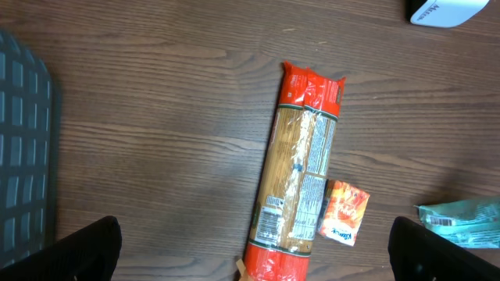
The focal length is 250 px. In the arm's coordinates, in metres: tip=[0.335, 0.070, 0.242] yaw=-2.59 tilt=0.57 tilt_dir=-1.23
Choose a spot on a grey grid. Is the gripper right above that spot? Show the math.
Grey grid: pixel (25, 77)
Going straight down, the gripper lands at: (225, 184)
Gap right in the picture ≈ -0.199 m
Gap up in the picture ≈ 0.108 m
Picture right, in the arm's axes = (cos(yaw), sin(yaw)) = (cos(-2.59), sin(-2.59)) = (-0.852, -0.524)
Picture up, in the arm's axes = (-sin(yaw), cos(yaw)) = (0.524, -0.852)
Move = gap right × picture right + gap up × picture up = -0.199 × (-0.852, -0.524) + 0.108 × (0.524, -0.852) = (0.226, 0.012) m
New position = tip + move = (0.335, 0.070) + (0.226, 0.012) = (0.561, 0.082) m
Length of the move = √(0.226² + 0.012²) = 0.226 m
Lined up (within 0.02 m)? 0.226 ≥ 0.02, so no
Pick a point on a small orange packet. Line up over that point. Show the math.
Small orange packet: pixel (346, 199)
Going straight down, the gripper lands at: (225, 184)
Gap right in the picture ≈ 0.157 m
Gap up in the picture ≈ -0.017 m
Picture right, in the arm's axes = (cos(yaw), sin(yaw)) = (cos(-2.59), sin(-2.59)) = (-0.852, -0.524)
Picture up, in the arm's axes = (-sin(yaw), cos(yaw)) = (0.524, -0.852)
Move = gap right × picture right + gap up × picture up = 0.157 × (-0.852, -0.524) + (-0.017) × (0.524, -0.852) = (-0.143, -0.068) m
New position = tip + move = (0.335, 0.070) + (-0.143, -0.068) = (0.192, 0.002) m
Length of the move = √((-0.143)² + (-0.068)²) = 0.158 m
Lined up to begin with (within 0.02 m)? 0.158 ≥ 0.02, so no
